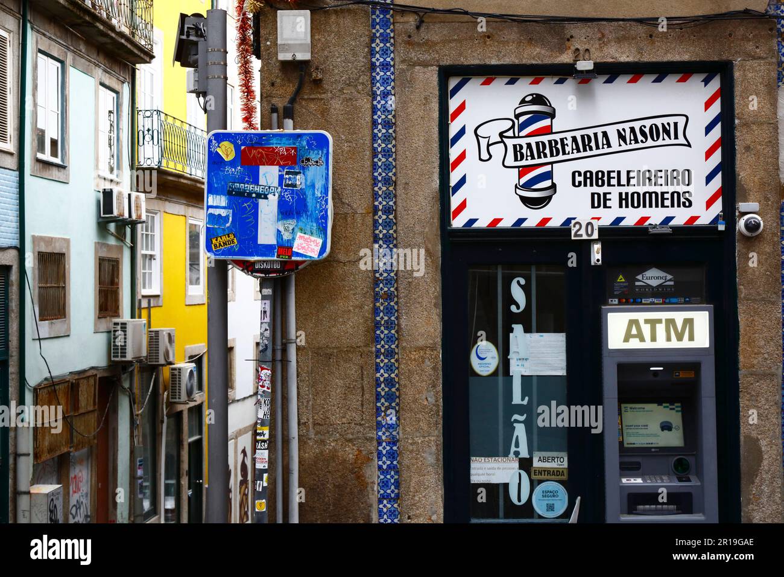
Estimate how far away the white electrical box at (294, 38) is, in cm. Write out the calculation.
Edges: (294, 10), (294, 60)
Physical size ≈ 35.4 cm
Apparent size = 60 − 10 = 50 px
Focal length ≈ 810 px
Depth = focal length × physical size / apparent size = 810 × 35.4 / 50 = 573.5 cm
